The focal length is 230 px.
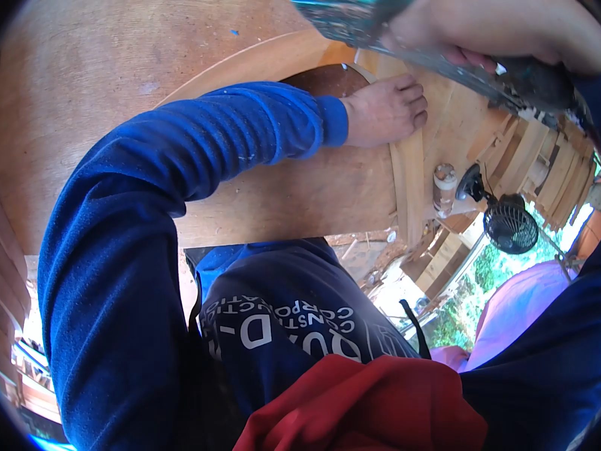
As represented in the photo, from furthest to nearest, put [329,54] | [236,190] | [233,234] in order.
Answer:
[233,234]
[236,190]
[329,54]

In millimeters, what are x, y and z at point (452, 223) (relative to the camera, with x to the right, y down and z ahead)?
(1720, -4, 2213)

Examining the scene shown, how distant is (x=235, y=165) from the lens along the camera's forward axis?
7.59 inches

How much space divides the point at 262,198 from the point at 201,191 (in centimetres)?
16.8

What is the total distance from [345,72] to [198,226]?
312mm

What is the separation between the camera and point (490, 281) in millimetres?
5122

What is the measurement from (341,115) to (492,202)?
2.033 feet

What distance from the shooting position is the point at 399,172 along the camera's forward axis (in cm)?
38.9

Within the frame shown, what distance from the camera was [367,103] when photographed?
0.785ft

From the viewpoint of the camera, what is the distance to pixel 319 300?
24.5 centimetres

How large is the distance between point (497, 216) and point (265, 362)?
69.3cm

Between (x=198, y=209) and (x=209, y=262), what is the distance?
0.19 metres

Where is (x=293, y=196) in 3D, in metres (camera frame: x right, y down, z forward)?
(-0.012, -0.047, 0.374)

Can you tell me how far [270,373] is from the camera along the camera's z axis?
14.6 centimetres

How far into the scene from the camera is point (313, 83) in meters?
0.26

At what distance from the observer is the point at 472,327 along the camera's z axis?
412.9cm

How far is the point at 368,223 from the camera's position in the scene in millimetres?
493

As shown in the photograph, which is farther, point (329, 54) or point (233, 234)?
point (233, 234)

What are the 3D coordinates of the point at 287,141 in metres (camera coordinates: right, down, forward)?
(-0.012, -0.079, 0.208)

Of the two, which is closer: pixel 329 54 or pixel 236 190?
pixel 329 54

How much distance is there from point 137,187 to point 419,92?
13.05 inches

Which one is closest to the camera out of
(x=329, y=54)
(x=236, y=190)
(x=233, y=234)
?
(x=329, y=54)
